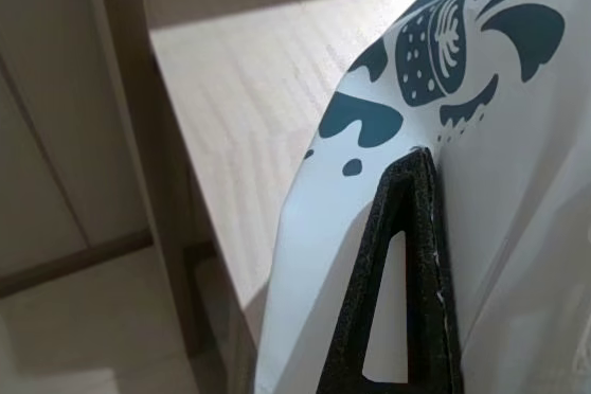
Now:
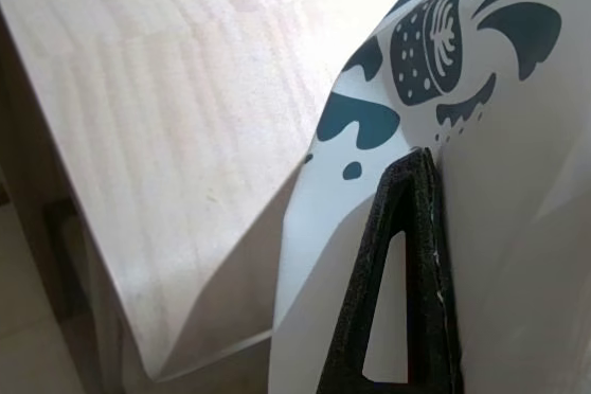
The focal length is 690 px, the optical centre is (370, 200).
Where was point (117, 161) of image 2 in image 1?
[262, 241]
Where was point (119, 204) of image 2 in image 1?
[262, 279]
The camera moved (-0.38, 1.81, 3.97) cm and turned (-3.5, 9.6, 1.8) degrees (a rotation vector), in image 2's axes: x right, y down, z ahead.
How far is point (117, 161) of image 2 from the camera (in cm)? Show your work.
Same point in image 1: (262, 241)
Lens distortion: small
With the camera's turn undone = (262, 241) rotated by (3.5, -9.6, -1.8) degrees = (140, 205)
Disparity in y = 205 - 161 = 44 px
Pixels from centre = 205 - 200 = 5 px
Depth = (focal length * move down - pixels from centre * move ahead) / disparity = (690 * 1.81 - 5 * 3.97) / 44 = (1248.9 - 19.85) / 44 = 1229.05 / 44 = 27.9 cm
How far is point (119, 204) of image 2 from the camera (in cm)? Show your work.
Same point in image 1: (262, 279)
Lens distortion: small
With the camera's turn undone = (262, 279) rotated by (3.5, -9.6, -1.8) degrees = (142, 244)
Disparity in y = 244 - 204 = 40 px
Pixels from centre = 244 - 200 = 44 px
Depth = (focal length * move down - pixels from centre * move ahead) / disparity = (690 * 1.81 - 44 * 3.97) / 40 = (1248.9 - 174.68) / 40 = 1074.22 / 40 = 26.9 cm
